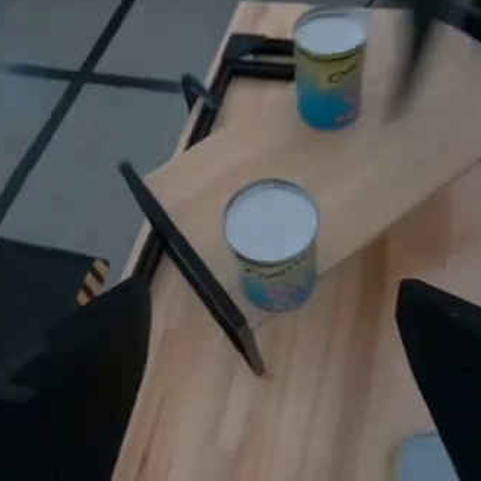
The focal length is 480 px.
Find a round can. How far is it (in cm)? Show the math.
Location: (272, 215)
Endpoints: (230, 244), (315, 244)
Apparent size = 315 - 230 = 85 px
Actual size ≈ 5.7 cm
Distance = focal length × actual size / apparent size = 480 × 5.7 / 85 = 32.2 cm
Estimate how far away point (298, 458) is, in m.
0.465
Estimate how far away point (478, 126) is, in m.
0.463
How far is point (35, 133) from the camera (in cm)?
188.3
